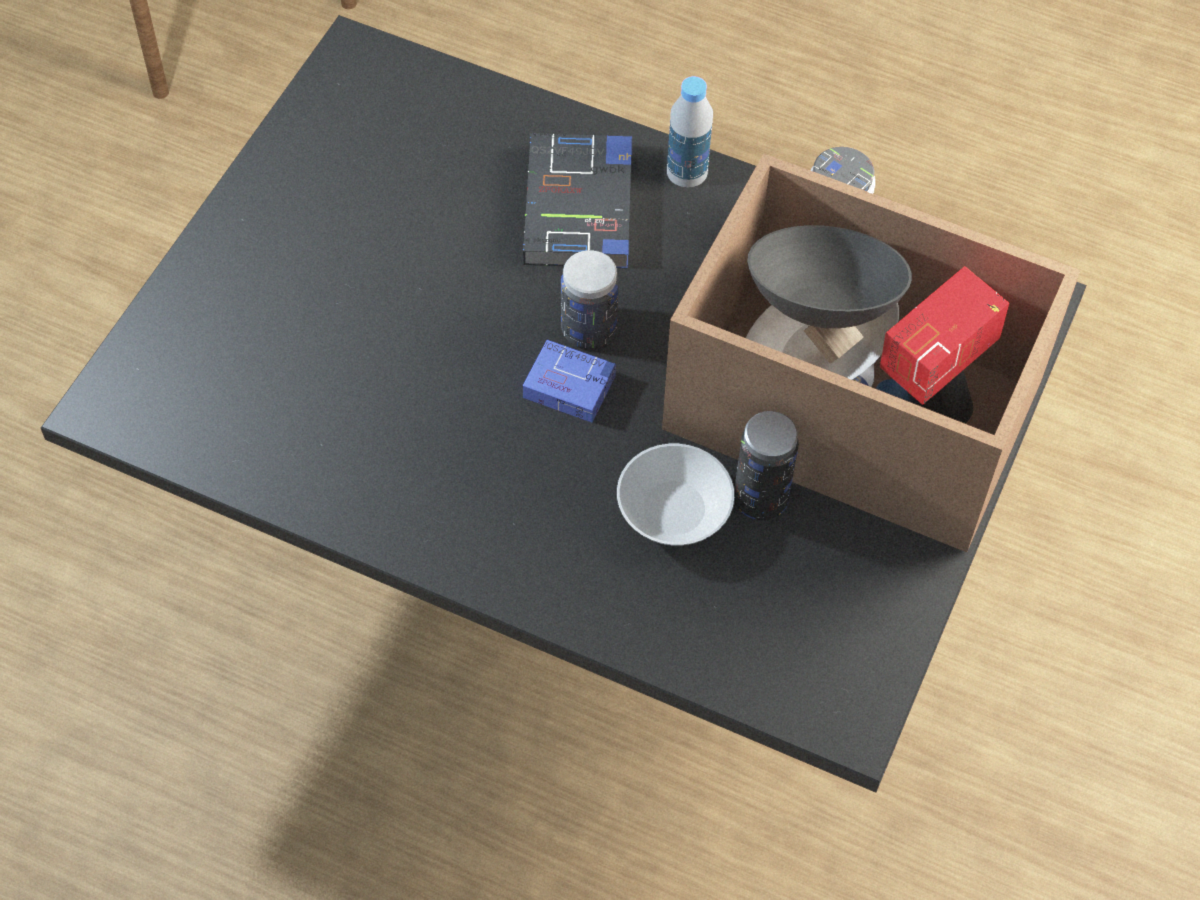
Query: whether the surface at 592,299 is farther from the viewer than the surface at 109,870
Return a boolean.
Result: false
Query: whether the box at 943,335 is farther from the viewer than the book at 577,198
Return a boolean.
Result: false
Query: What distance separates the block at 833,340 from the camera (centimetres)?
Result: 229
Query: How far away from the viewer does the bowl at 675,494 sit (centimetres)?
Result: 235
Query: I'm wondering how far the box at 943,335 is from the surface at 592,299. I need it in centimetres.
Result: 42
